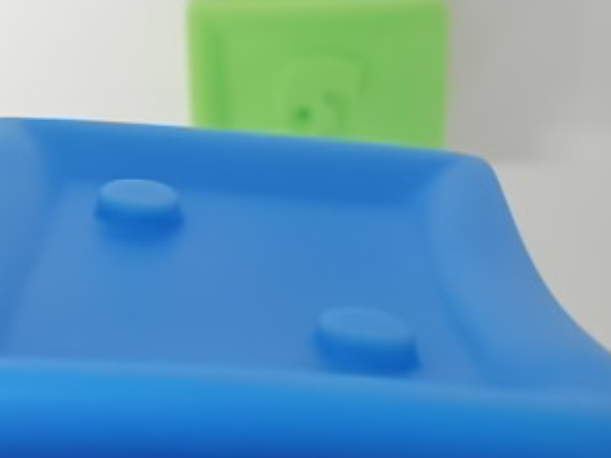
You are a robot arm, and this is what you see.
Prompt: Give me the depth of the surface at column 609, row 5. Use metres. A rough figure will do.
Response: 0.27

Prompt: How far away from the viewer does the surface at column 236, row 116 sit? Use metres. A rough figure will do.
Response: 0.22

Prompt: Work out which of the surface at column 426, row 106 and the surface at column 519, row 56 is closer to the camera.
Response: surface at column 426, row 106

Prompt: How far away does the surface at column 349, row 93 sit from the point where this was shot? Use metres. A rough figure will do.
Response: 0.22

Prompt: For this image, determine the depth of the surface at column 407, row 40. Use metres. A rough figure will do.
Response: 0.22

